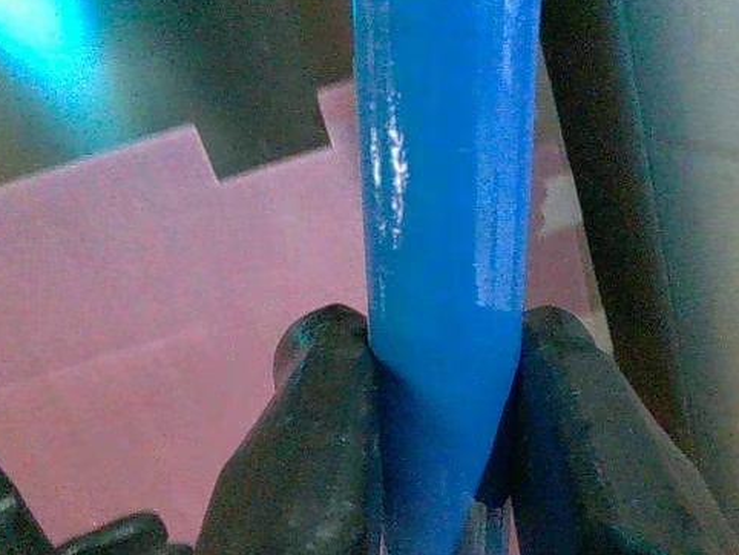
[request] camera to the surface at (724, 267) distance pls
Answer in a sentence.
[reply] It's 423 mm away.
[request] camera to the surface at (632, 479) distance pls
Answer in a sentence.
[reply] It's 58 mm away.
[request] camera to the surface at (91, 255) distance pls
Answer in a sentence.
[reply] It's 372 mm away.
[request] camera to the surface at (51, 126) distance pls
Answer in a sentence.
[reply] It's 359 mm away.
[request] camera to the surface at (686, 149) distance pls
Answer in a sentence.
[reply] It's 425 mm away.
[request] camera to the surface at (69, 120) distance pls
Answer in a sentence.
[reply] It's 358 mm away.
[request] Depth to the surface at (601, 423), please. Tell me briefly.
[reply] 65 mm from the camera.
[request] I want to know how far the surface at (632, 479) is from the surface at (91, 255). Answer in a sentence.
[reply] That's roughly 369 mm.
